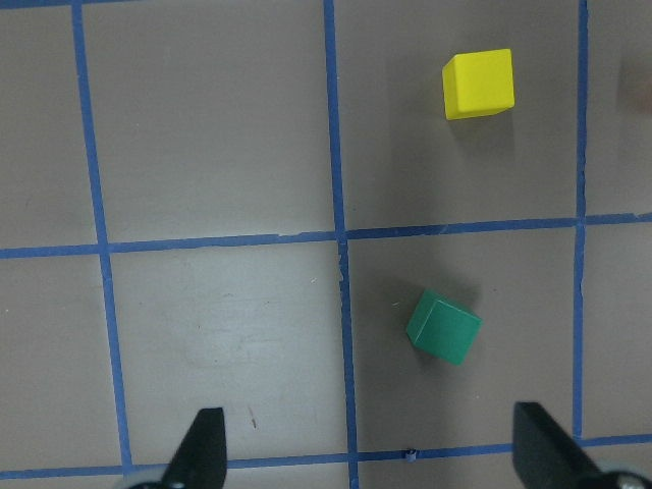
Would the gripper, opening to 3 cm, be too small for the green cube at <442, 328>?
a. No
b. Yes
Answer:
b
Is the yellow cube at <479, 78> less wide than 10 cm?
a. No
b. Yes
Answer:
b
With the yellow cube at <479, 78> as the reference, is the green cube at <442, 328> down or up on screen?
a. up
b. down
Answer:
b
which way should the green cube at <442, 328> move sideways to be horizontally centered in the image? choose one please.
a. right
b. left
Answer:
b
